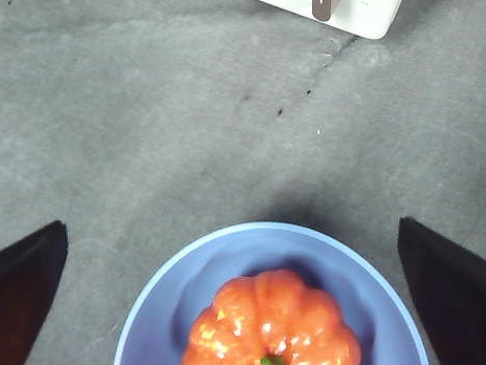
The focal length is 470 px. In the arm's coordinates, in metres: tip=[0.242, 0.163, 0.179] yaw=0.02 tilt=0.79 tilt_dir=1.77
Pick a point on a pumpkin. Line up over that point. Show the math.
Pumpkin: at (271, 327)
Going straight down, the gripper lands at: (271, 273)
Error right in the image ≈ 0.001 m
Error up in the image ≈ -0.022 m
Image right, in the arm's axes = (cos(yaw), sin(yaw)) = (cos(0.02), sin(0.02)) = (1.000, 0.020)
Image up, in the arm's axes = (-sin(yaw), cos(yaw)) = (-0.020, 1.000)
Move = error right × image right + error up × image up = 0.001 × (1.000, 0.020) + (-0.022) × (-0.020, 1.000) = (0.001, -0.022) m
New position = tip + move = (0.242, 0.163) + (0.001, -0.022) = (0.243, 0.141) m
Distance to move = √(0.001² + (-0.022)²) = 0.022 m
Lined up before moving (within 0.02 m)? 0.022 ≥ 0.02, so no
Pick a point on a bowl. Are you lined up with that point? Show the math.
Bowl: at (329, 254)
Going straight down, the gripper lands at: (271, 273)
Error right in the image ≈ 0.026 m
Error up in the image ≈ 0.009 m
Image right, in the arm's axes = (cos(yaw), sin(yaw)) = (cos(0.02), sin(0.02)) = (1.000, 0.020)
Image up, in the arm's axes = (-sin(yaw), cos(yaw)) = (-0.020, 1.000)
Move = error right × image right + error up × image up = 0.026 × (1.000, 0.020) + 0.009 × (-0.020, 1.000) = (0.026, 0.010) m
New position = tip + move = (0.242, 0.163) + (0.026, 0.010) = (0.268, 0.173) m
Distance to move = √(0.026² + 0.010²) = 0.028 m
Lined up (within 0.02 m)? 0.028 ≥ 0.02, so no
